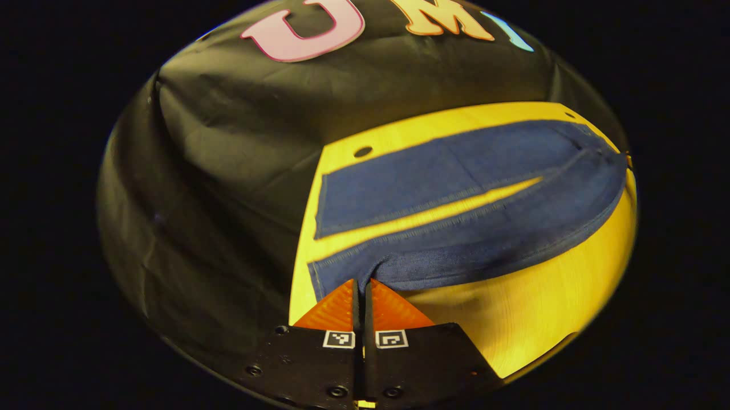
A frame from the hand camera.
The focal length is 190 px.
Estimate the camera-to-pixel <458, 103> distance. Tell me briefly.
It's roughly 42.6 cm from the lens.
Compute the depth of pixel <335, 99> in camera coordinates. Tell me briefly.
Looks like 42.3 cm.
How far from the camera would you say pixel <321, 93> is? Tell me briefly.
Depth: 40.0 cm.
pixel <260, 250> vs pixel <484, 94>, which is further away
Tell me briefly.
Pixel <260, 250> is the farther one.
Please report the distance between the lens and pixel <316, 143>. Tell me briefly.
It's roughly 53.3 cm from the lens.
